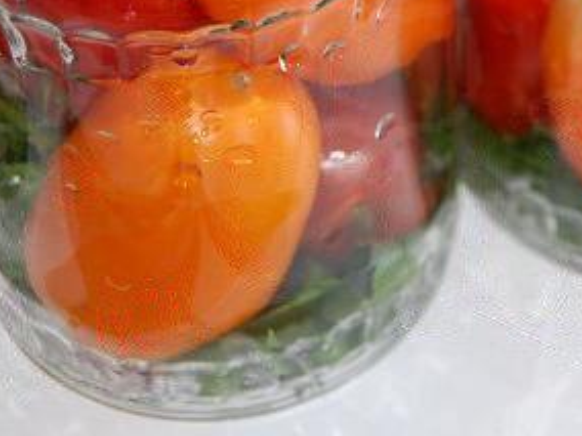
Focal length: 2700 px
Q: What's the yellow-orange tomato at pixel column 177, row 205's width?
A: ~1.9 inches
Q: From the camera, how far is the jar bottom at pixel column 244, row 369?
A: ~20.7 inches
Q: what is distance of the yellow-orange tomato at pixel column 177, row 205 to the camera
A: ~19.5 inches
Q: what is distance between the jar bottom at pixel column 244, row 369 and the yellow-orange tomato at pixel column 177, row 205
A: ~1.9 inches
